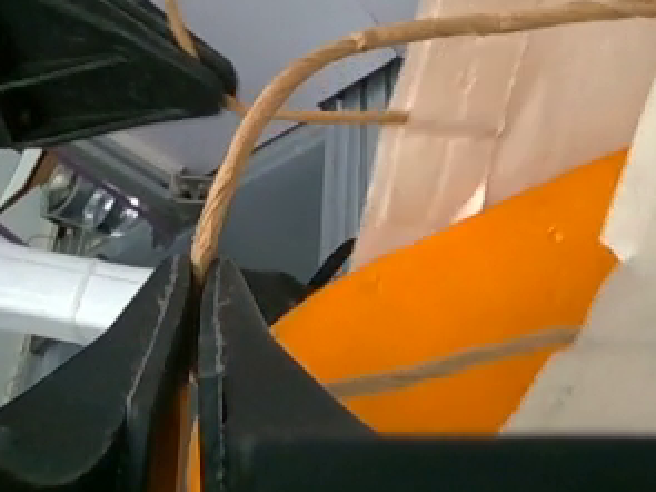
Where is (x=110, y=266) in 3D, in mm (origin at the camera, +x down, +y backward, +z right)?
(13, -584, -148)

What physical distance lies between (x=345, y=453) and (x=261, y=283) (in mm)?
538

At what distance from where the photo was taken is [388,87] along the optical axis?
2.617 ft

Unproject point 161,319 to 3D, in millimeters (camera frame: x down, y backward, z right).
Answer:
(9, -112, -22)

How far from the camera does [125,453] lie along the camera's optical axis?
0.07m

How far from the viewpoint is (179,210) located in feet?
3.11

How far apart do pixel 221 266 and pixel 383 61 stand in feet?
2.27

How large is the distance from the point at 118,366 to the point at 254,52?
72.0cm

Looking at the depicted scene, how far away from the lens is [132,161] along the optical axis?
914mm

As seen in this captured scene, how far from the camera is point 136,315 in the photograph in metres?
0.11

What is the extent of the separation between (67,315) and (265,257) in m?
0.29

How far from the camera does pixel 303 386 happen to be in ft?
0.30

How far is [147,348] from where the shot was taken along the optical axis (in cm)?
10.1

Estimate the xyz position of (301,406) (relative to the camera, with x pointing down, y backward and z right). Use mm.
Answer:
(16, -87, -3)

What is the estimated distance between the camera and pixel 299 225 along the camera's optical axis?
0.81 m

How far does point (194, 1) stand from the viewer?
2.413 feet
